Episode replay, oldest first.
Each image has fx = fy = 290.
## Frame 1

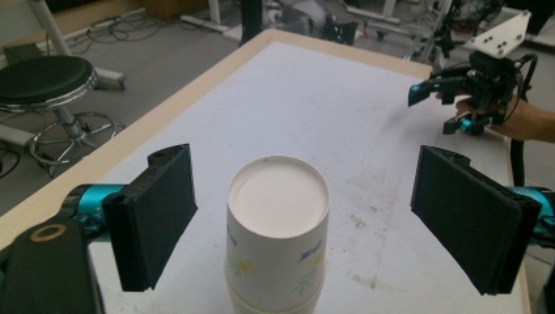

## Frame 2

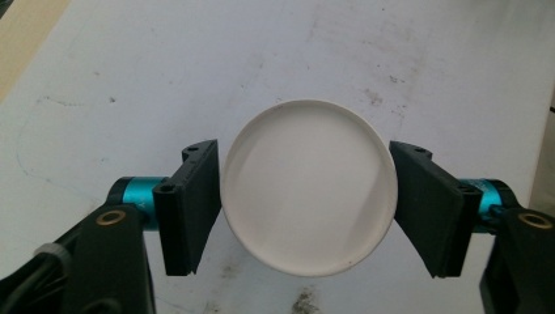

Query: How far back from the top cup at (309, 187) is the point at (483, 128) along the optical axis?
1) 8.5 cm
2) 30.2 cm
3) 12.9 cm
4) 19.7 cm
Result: 4) 19.7 cm
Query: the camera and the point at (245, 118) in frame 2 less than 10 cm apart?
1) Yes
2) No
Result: 2) No
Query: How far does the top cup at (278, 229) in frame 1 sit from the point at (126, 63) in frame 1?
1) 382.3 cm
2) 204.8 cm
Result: 2) 204.8 cm
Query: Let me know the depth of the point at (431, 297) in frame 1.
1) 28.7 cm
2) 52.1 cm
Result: 1) 28.7 cm
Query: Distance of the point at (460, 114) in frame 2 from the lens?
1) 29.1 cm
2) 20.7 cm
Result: 1) 29.1 cm
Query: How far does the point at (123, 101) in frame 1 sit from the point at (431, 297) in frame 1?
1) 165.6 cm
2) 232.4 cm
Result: 1) 165.6 cm
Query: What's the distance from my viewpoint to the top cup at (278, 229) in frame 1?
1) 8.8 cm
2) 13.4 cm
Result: 2) 13.4 cm
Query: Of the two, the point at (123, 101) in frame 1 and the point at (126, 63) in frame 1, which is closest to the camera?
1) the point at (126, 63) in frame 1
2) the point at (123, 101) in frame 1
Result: 2) the point at (123, 101) in frame 1
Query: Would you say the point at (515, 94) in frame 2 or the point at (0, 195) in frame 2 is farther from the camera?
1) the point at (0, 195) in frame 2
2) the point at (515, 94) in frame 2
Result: 2) the point at (515, 94) in frame 2
